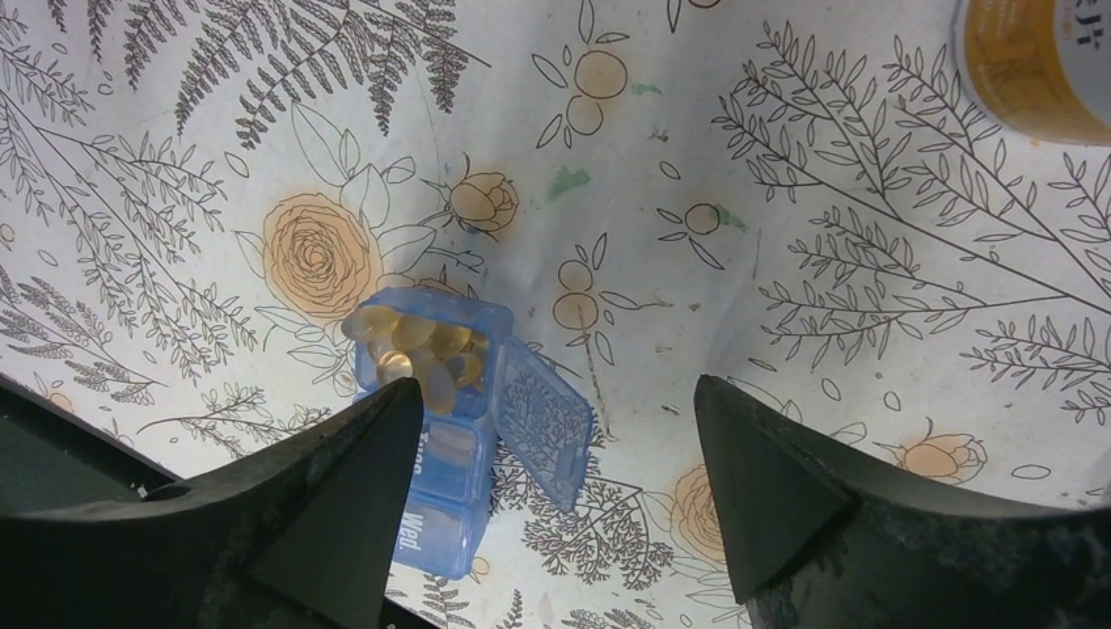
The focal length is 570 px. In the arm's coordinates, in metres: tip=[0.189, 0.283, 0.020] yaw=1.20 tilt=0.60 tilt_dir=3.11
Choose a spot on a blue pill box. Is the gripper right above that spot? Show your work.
Blue pill box: at (526, 409)
Spot straight below the gripper: (563, 381)
Offset right in the image: about -0.010 m
Offset up in the image: about -0.006 m
Image right, in the arm's axes = (cos(yaw), sin(yaw)) = (cos(1.20), sin(1.20)) = (0.362, 0.932)
Image up, in the arm's axes = (-sin(yaw), cos(yaw)) = (-0.932, 0.362)
Move = offset right * image right + offset up * image up = -0.010 * (0.362, 0.932) + (-0.006) * (-0.932, 0.362) = (0.002, -0.011) m
New position = tip + move = (0.189, 0.283) + (0.002, -0.011) = (0.191, 0.272) m
Distance to move = sqrt(0.002^2 + (-0.011)^2) = 0.011 m
Lined up (within 0.02 m)? 0.011 < 0.02, so yes
